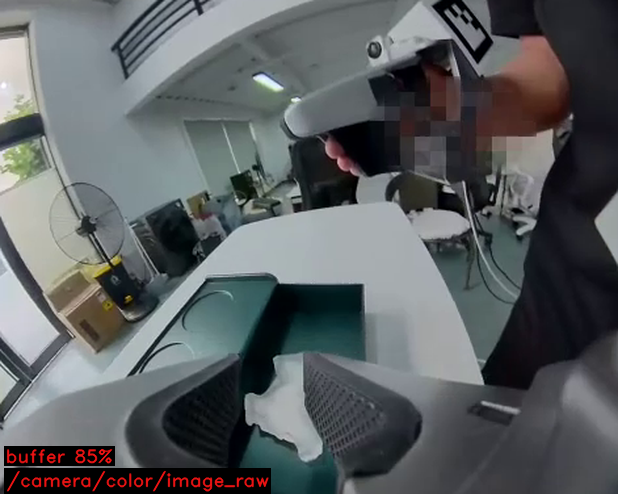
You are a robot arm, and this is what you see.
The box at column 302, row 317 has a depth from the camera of 29 centimetres.
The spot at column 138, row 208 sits 219 centimetres from the camera.
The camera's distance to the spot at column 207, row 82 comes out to 268 centimetres.
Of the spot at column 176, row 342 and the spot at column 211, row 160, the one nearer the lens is the spot at column 176, row 342.
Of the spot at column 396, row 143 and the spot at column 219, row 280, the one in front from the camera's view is the spot at column 396, row 143.
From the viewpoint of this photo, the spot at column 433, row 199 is 130 centimetres away.
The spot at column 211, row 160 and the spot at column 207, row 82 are 175 centimetres apart.
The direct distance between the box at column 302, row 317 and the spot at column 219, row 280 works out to 15 centimetres.
